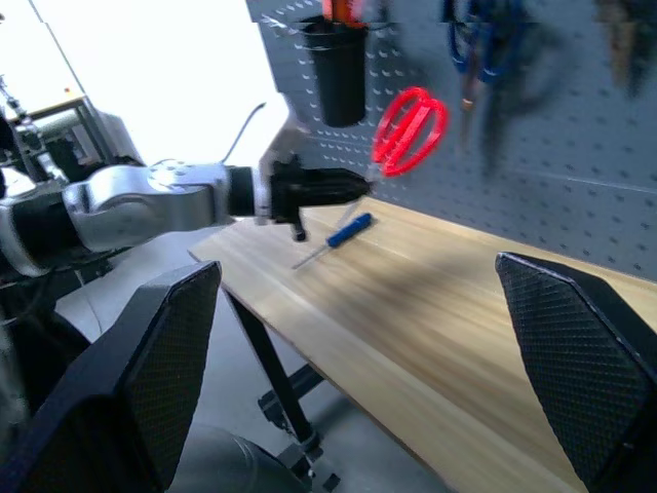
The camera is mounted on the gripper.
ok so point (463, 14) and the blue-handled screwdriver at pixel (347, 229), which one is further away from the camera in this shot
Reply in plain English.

Ranking point (463, 14) and the blue-handled screwdriver at pixel (347, 229) by depth, the farther comes out as the blue-handled screwdriver at pixel (347, 229).

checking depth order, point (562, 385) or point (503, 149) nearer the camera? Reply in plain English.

Between point (503, 149) and point (562, 385), the nearer to the camera turns out to be point (562, 385).

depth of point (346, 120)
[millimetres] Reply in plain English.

Point (346, 120) lies at roughly 556 mm from the camera.

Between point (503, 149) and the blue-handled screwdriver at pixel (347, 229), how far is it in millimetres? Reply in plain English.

Measured in 3D, the distance from the blue-handled screwdriver at pixel (347, 229) to point (503, 149) is 251 mm.

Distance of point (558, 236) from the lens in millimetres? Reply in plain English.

Along the camera's viewing axis, point (558, 236) is 454 mm out.

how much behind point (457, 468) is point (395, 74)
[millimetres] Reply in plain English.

In this image, point (395, 74) is behind point (457, 468) by roughly 206 mm.

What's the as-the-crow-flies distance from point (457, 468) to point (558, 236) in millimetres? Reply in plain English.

Going straight from point (457, 468) to point (558, 236) covers 288 mm.

